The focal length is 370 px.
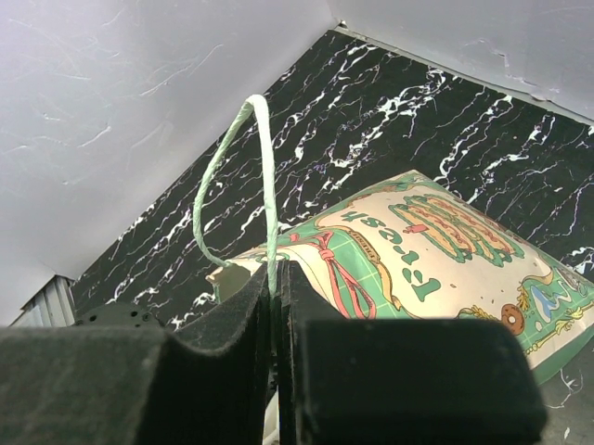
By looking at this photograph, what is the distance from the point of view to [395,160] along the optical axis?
50.7cm

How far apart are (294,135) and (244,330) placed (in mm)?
560

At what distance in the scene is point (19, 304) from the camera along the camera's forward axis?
0.691 m

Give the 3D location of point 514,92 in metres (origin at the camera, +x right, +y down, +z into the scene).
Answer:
(0.290, -0.179, 0.483)

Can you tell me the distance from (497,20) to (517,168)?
185 millimetres

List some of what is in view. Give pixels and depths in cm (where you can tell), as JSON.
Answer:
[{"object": "paper bag", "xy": [418, 241]}, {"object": "black marbled worktop", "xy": [445, 120], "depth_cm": 50.3}]

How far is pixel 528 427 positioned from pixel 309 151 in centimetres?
56.7

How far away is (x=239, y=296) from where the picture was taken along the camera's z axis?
101mm

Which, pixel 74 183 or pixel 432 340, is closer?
pixel 432 340

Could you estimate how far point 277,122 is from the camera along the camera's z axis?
63.8 cm

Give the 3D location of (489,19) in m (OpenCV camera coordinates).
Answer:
(0.240, -0.258, 0.450)

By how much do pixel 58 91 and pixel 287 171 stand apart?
356 mm

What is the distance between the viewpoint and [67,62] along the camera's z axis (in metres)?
0.515

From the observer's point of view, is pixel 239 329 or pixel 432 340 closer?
pixel 432 340

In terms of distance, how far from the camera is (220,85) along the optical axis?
0.664m

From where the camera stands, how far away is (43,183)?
1.931 ft

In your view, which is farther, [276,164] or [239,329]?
[276,164]

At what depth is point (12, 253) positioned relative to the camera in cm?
62.8
